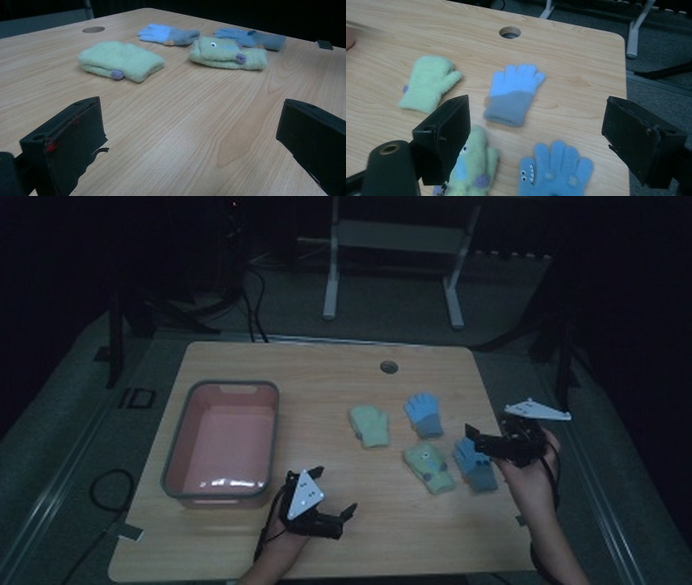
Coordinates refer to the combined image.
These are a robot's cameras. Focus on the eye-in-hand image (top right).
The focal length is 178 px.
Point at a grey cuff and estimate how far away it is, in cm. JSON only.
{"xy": [514, 95], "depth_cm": 28.0}
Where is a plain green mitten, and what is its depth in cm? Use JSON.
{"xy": [427, 83], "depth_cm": 28.1}
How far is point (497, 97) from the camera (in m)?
0.279
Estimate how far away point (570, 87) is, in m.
0.308
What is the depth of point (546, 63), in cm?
34.4
